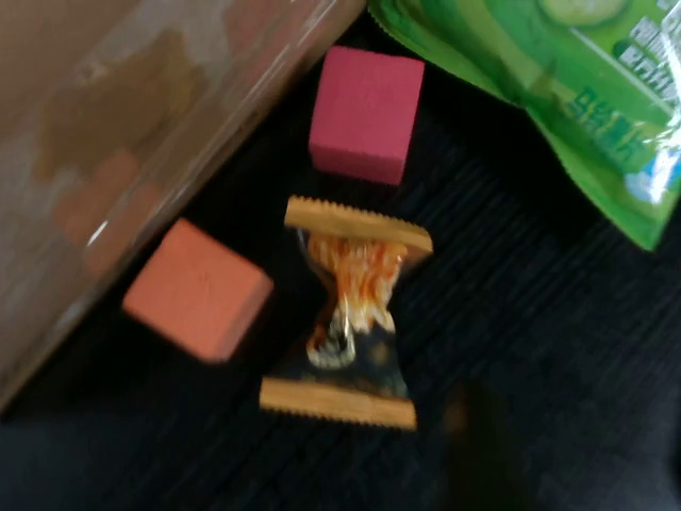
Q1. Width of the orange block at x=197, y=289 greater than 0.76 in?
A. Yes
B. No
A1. A

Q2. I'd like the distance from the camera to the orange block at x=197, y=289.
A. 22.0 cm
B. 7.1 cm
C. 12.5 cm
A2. A

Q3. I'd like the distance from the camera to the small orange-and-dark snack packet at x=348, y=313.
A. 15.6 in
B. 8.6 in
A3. B

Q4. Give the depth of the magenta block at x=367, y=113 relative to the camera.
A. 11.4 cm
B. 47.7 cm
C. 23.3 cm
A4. C

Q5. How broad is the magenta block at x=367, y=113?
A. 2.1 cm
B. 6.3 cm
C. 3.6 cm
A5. C

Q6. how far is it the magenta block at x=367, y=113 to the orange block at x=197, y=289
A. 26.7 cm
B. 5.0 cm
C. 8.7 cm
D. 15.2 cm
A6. C

